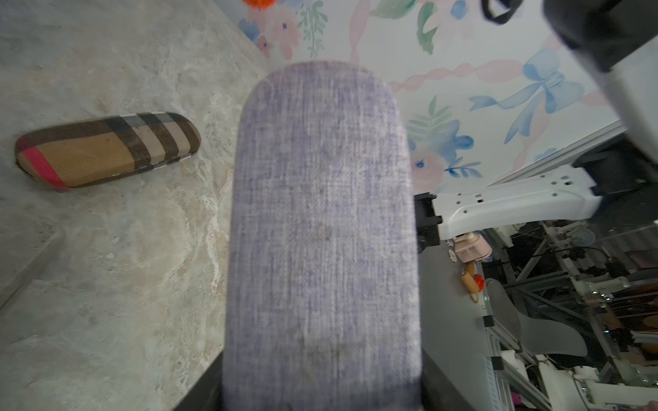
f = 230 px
Q1. Estimate the distance from the camera to the eyeglass case at 319,231.
Options: 31mm | 65mm
A1. 65mm

Q2. What's the 3D distance the point at 342,222 to the eyeglass case at 319,231?
A2. 7mm

Q3. Can you estimate how far the point at 69,63 is from the point at 281,157?
Options: 765mm | 385mm | 98mm | 194mm
A3. 385mm

Q4. What's the z-distance of the point at 281,157 from the camera?
Options: 299mm | 68mm | 142mm | 32mm
A4. 68mm

